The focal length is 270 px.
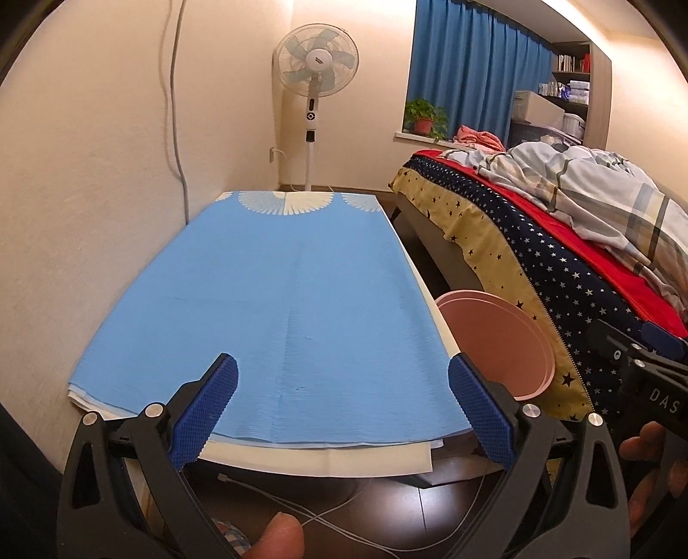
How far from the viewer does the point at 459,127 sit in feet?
6.40

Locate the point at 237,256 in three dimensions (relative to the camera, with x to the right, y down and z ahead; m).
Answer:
(-0.187, -0.043, 0.436)

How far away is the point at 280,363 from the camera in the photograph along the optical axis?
0.881ft

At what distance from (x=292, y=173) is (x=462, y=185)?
124.3cm

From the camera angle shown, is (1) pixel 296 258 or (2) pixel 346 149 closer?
(1) pixel 296 258

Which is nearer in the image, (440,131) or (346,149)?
(346,149)

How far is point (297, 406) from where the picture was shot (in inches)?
8.98

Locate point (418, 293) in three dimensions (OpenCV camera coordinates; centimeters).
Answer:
(10.9, 1.8, 38.0)

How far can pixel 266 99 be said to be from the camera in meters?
1.01

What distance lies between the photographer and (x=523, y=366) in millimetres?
408

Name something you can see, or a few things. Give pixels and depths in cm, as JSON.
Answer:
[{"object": "standing fan", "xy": [316, 86], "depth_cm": 112.4}, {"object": "blue cloth", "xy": [275, 301], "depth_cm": 35.0}]

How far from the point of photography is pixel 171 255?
408 millimetres

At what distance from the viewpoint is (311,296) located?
1.195 ft

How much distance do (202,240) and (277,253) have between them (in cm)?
16.3

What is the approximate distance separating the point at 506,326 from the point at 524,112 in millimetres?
2432

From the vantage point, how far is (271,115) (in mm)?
1167

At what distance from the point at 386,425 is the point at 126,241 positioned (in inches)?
17.14

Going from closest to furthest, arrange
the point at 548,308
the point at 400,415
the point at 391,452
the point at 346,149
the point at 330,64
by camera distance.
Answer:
1. the point at 391,452
2. the point at 400,415
3. the point at 548,308
4. the point at 330,64
5. the point at 346,149
